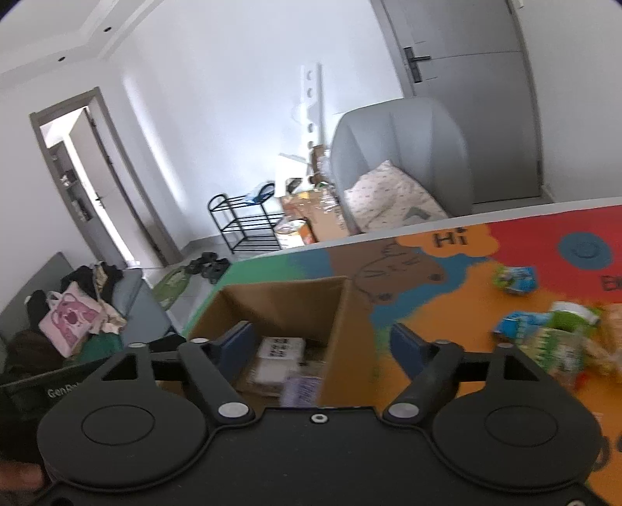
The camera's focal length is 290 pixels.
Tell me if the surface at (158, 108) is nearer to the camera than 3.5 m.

yes

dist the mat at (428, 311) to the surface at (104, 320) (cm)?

I'd say 168.9 cm.

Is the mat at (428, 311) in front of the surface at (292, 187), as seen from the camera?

yes

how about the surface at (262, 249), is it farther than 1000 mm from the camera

yes

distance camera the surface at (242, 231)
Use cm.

I'd estimate 251.3 cm.

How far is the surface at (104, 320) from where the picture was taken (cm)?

The depth is 129.6 cm.

